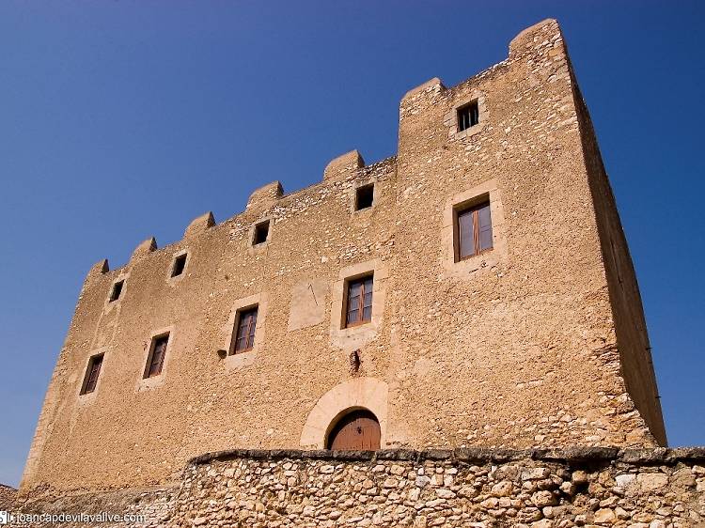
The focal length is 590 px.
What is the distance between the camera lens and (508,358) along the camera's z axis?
25.7ft

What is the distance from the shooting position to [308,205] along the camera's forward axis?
1320 cm

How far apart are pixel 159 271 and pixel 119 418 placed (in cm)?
402

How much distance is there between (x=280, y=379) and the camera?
10953 mm

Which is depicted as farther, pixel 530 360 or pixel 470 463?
pixel 530 360

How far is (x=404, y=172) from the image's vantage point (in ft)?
35.9

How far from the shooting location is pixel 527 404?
7398 millimetres

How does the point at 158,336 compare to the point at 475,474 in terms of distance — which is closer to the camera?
the point at 475,474

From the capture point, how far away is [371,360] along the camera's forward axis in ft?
32.5

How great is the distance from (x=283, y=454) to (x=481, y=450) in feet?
7.77

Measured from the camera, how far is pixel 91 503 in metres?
12.1

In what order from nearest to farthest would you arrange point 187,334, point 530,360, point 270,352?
1. point 530,360
2. point 270,352
3. point 187,334

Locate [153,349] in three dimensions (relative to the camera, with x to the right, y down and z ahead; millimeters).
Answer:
(-4845, 2073, 14328)

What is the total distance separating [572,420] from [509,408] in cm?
83

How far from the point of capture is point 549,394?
7.29 meters

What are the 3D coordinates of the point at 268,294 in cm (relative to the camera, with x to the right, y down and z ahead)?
(-178, 65, 1245)

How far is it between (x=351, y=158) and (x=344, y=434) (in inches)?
247

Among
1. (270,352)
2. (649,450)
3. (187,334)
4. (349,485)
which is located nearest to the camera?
(649,450)

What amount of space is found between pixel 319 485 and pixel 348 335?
4.39m

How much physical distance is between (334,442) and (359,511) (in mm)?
3943

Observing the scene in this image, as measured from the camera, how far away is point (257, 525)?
6402 millimetres

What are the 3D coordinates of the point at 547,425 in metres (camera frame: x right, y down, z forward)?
(2.36, 1.95, 7.12)

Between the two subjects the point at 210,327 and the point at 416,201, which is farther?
the point at 210,327
